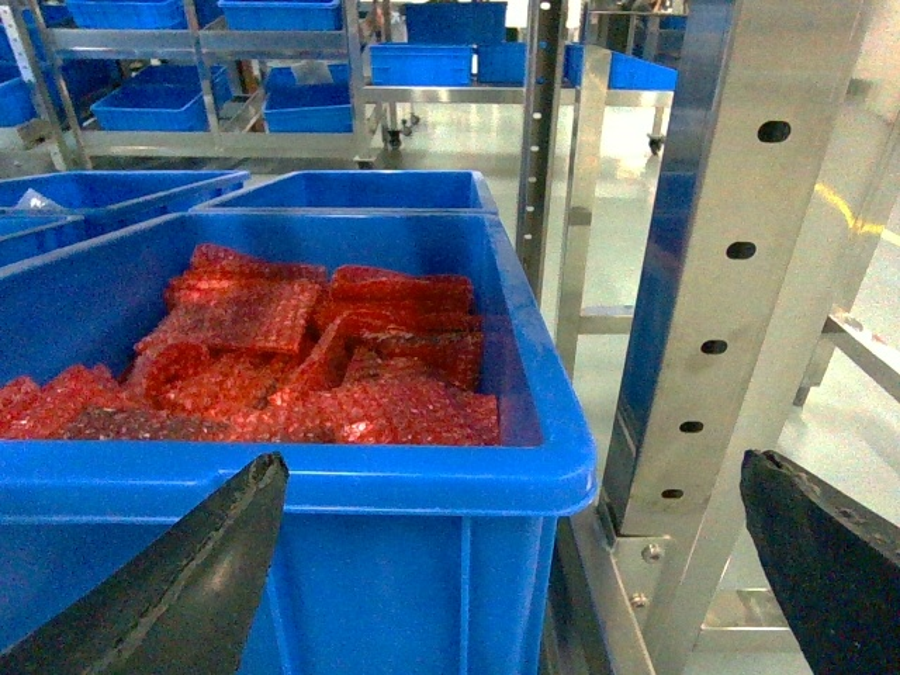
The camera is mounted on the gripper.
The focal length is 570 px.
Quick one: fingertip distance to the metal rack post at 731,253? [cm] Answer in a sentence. The gap between the jaw tips and the metal rack post at 731,253 is about 19.2 centimeters.
